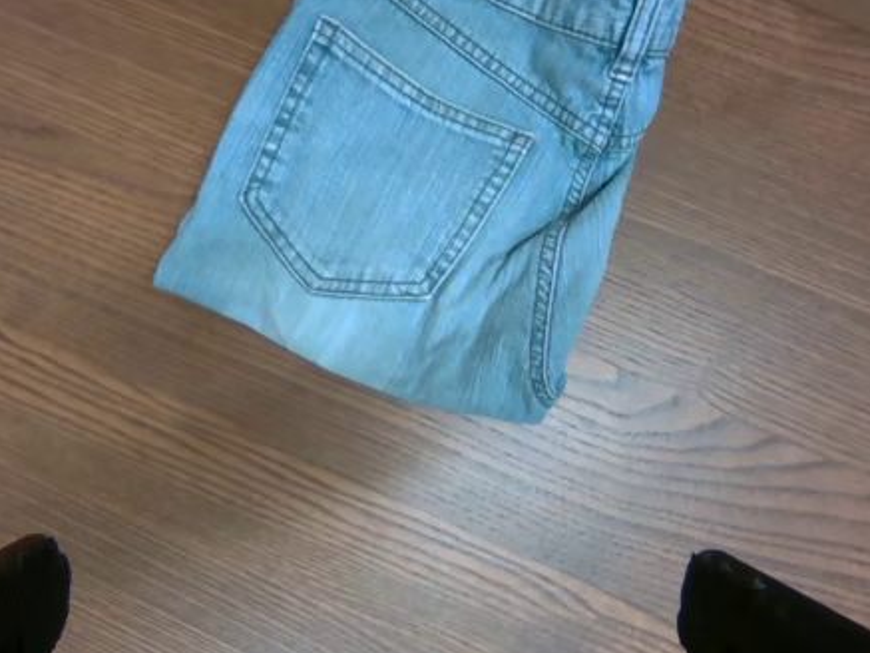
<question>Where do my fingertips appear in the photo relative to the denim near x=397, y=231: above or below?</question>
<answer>below</answer>
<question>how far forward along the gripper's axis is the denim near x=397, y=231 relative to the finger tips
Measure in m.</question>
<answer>0.26</answer>
